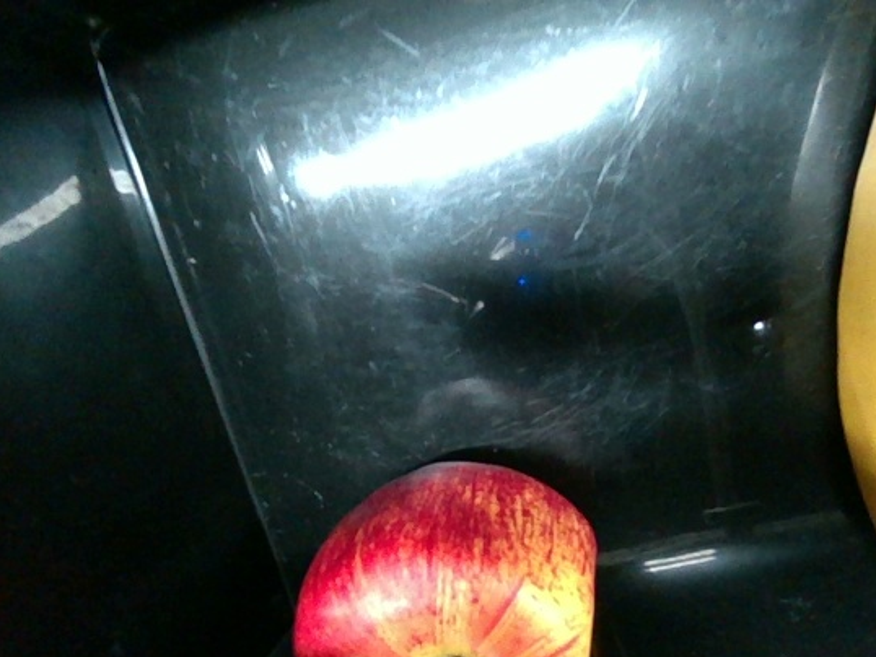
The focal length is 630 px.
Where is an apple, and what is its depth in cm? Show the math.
Position in the image: (448, 633)
Opposite edges: (295, 621), (593, 621)
Apparent size = 593 - 295 = 298 px
True size ≈ 6.1 cm
Distance from the camera = focal length * true size / apparent size = 630 * 6.1 / 298 = 12.9 cm
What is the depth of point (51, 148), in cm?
13.7
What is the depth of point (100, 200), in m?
0.15
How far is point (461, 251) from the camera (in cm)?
15.9
